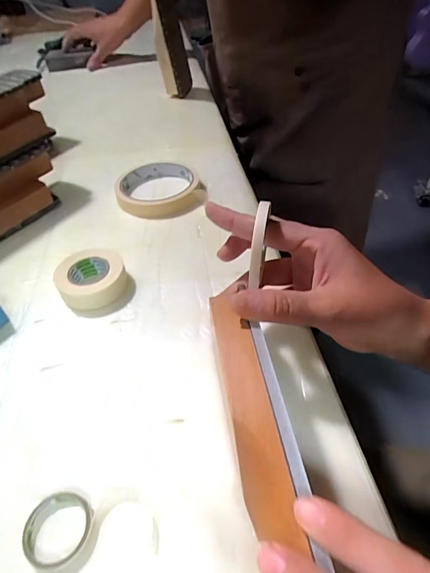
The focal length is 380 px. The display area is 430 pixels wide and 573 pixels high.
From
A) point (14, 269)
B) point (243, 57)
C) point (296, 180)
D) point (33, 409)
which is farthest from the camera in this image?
point (296, 180)

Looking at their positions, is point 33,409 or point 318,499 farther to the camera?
point 33,409

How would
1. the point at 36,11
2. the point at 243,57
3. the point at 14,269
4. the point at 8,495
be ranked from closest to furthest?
1. the point at 8,495
2. the point at 14,269
3. the point at 243,57
4. the point at 36,11

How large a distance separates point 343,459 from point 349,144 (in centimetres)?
55.2

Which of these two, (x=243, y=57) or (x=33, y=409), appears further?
(x=243, y=57)

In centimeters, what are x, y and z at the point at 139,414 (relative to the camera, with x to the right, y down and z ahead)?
(-4.9, 8.3, 24.8)

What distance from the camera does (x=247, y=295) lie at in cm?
22.4

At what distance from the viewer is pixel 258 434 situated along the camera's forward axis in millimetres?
180

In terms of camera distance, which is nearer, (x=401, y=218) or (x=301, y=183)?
(x=301, y=183)

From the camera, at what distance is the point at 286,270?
0.277 meters

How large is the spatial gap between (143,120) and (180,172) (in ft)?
0.592

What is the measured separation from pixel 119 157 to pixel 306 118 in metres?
0.285

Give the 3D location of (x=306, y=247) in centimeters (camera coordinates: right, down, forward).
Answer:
(5.6, -2.4, 23.5)

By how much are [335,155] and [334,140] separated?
2.7 cm

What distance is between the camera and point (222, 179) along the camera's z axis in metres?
0.448

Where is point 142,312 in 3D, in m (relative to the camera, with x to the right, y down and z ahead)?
(-0.058, 0.021, 0.310)

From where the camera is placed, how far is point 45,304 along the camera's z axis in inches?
12.53

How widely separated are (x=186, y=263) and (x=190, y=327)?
7.7 cm

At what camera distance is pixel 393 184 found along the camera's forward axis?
5.087 feet

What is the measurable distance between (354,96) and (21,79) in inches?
18.04

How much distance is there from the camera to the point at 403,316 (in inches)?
8.65

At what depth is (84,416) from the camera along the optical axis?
9.90 inches

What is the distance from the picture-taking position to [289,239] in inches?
9.34
